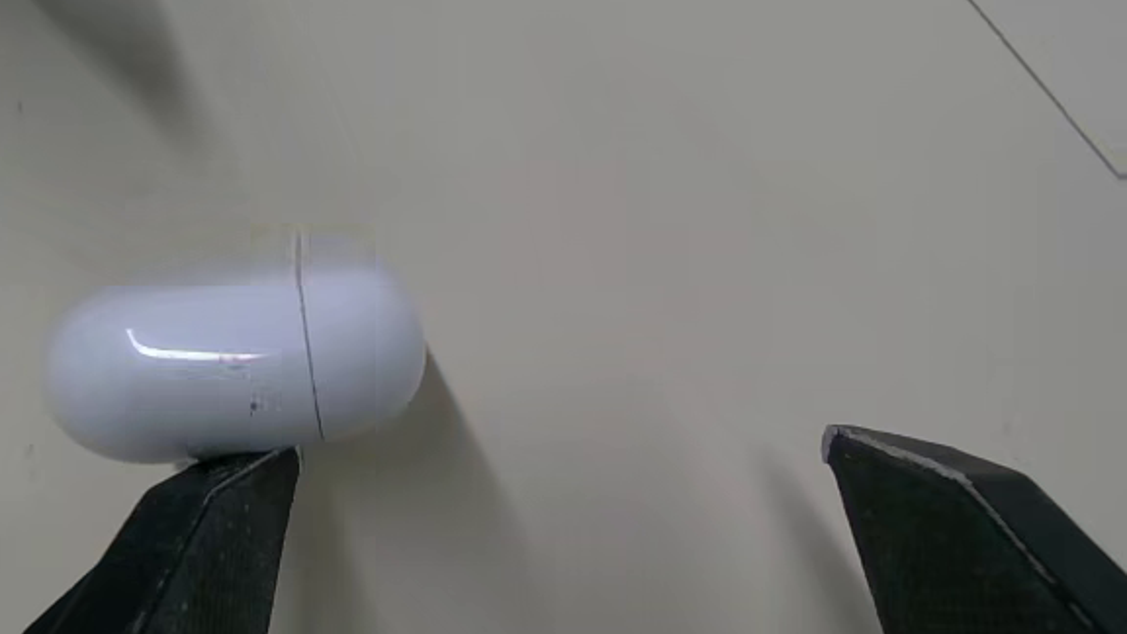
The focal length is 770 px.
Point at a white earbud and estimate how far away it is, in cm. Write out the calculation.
Position in the image: (302, 355)
Edge pixels: (51, 409), (414, 312)
Size in the image = √((414 - 51)² + (409 - 312)²) = 376 px
Actual size ≈ 4.3 cm
Distance from the camera = focal length × actual size / size in the image = 770 × 4.3 / 376 = 8.8 cm
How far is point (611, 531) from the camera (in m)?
0.119
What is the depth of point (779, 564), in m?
0.118
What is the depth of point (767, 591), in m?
0.116
